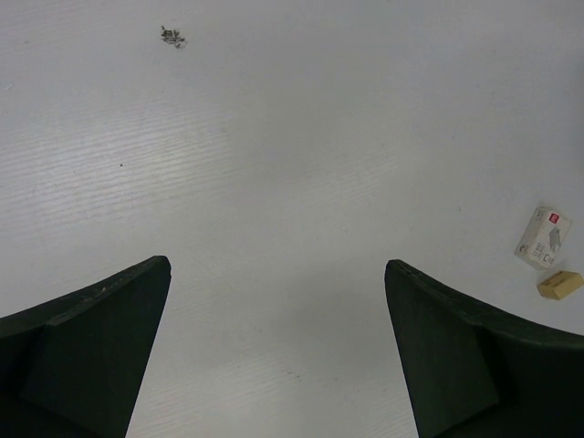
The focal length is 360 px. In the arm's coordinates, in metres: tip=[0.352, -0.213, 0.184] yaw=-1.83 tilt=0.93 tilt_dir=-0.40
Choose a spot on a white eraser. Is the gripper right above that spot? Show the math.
White eraser: at (543, 237)
Spot straight below the gripper: (247, 251)
Gap right in the image ≈ 0.280 m
Gap up in the image ≈ 0.011 m
Image right, in the arm's axes = (cos(yaw), sin(yaw)) = (cos(-1.83), sin(-1.83)) = (-0.256, -0.967)
Image up, in the arm's axes = (-sin(yaw), cos(yaw)) = (0.967, -0.256)
Move = gap right × image right + gap up × image up = 0.280 × (-0.256, -0.967) + 0.011 × (0.967, -0.256) = (-0.061, -0.274) m
Goal = tip + move = (0.352, -0.213) + (-0.061, -0.274) = (0.291, -0.487) m
Length of the move = √((-0.061)² + (-0.274)²) = 0.281 m
Lined up (within 0.02 m)? 0.281 ≥ 0.02, so no
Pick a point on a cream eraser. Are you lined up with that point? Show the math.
Cream eraser: at (558, 284)
Spot straight below the gripper: (247, 251)
Gap right in the image ≈ 0.295 m
Gap up in the image ≈ -0.033 m
Image right, in the arm's axes = (cos(yaw), sin(yaw)) = (cos(-1.83), sin(-1.83)) = (-0.256, -0.967)
Image up, in the arm's axes = (-sin(yaw), cos(yaw)) = (0.967, -0.256)
Move = gap right × image right + gap up × image up = 0.295 × (-0.256, -0.967) + (-0.033) × (0.967, -0.256) = (-0.107, -0.277) m
Goal = tip + move = (0.352, -0.213) + (-0.107, -0.277) = (0.245, -0.490) m
Length of the move = √((-0.107)² + (-0.277)²) = 0.297 m
Lined up (within 0.02 m)? 0.297 ≥ 0.02, so no
